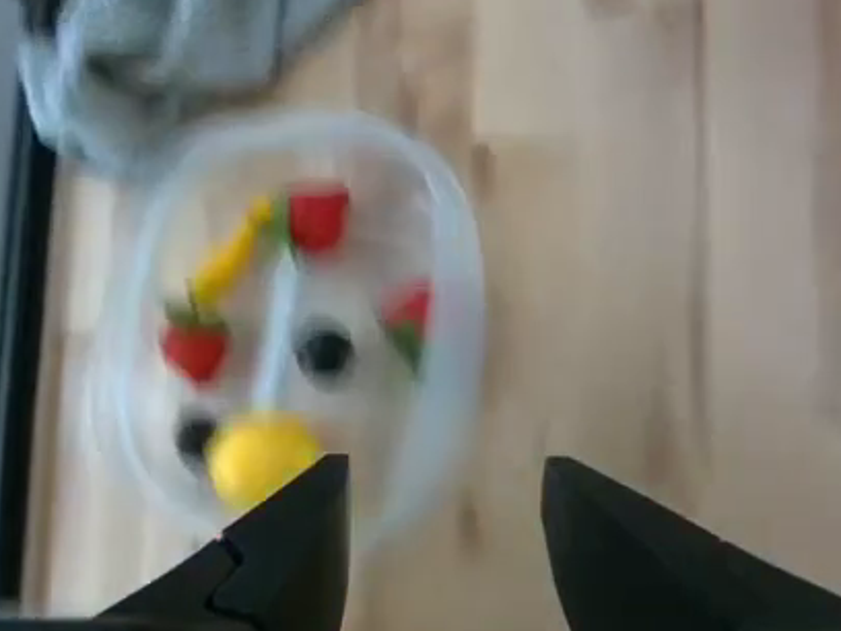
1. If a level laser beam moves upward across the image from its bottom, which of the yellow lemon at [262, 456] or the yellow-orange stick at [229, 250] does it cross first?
the yellow lemon
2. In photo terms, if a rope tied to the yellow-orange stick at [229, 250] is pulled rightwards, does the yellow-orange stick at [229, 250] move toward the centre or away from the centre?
toward the centre
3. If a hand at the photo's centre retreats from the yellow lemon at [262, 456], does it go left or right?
right
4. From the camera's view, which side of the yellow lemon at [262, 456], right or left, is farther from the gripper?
left
